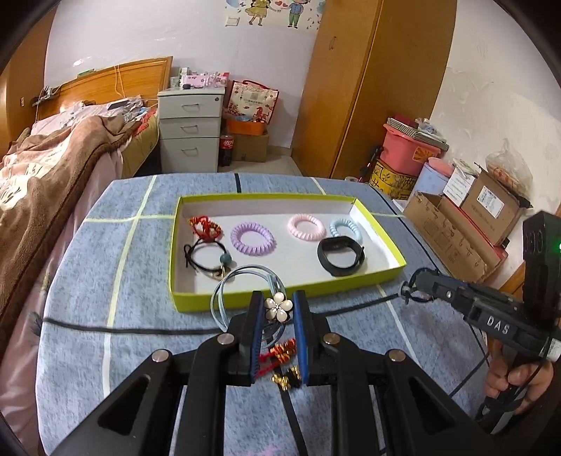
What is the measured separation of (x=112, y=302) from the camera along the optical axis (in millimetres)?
168

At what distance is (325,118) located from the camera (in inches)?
43.70

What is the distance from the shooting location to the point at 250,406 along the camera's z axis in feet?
0.45

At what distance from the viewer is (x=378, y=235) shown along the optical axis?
299 mm

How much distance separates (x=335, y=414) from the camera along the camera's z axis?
43mm

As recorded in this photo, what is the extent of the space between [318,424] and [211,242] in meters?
0.23

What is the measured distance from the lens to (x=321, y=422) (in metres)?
0.13

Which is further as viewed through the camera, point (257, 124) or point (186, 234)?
point (257, 124)

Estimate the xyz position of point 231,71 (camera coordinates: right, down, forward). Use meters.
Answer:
(-0.338, -1.271, 1.214)

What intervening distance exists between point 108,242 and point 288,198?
0.26m

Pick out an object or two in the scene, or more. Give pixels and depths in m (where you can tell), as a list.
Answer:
- blue coil band (345, 230)
- black wristband (340, 256): 0.277 m
- pink coil band (306, 227)
- green tray (371, 280): 0.239 m
- red knotted bracelet (205, 228)
- cream flower charm (278, 307): 0.111 m

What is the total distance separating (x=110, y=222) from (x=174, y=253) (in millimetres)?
149

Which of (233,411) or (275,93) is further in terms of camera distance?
(275,93)

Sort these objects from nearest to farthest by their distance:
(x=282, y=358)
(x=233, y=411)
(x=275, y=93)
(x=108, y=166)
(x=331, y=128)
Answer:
(x=233, y=411), (x=282, y=358), (x=108, y=166), (x=331, y=128), (x=275, y=93)

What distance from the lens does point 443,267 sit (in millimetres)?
310

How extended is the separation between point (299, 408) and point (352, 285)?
0.475ft

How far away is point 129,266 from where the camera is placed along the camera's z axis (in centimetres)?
20.4

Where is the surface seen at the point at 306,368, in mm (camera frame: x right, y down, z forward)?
(10, 43, 63)
